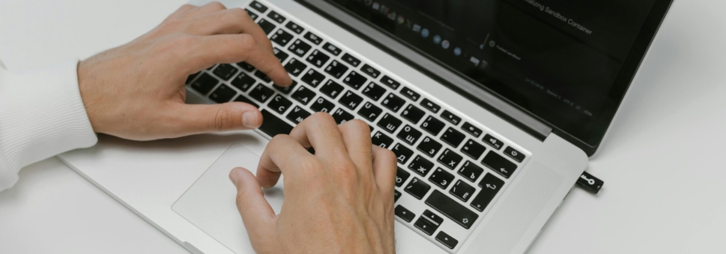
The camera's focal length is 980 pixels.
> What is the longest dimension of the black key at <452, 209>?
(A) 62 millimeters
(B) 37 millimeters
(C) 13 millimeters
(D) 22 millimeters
B
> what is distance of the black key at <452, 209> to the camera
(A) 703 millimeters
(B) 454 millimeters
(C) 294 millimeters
A
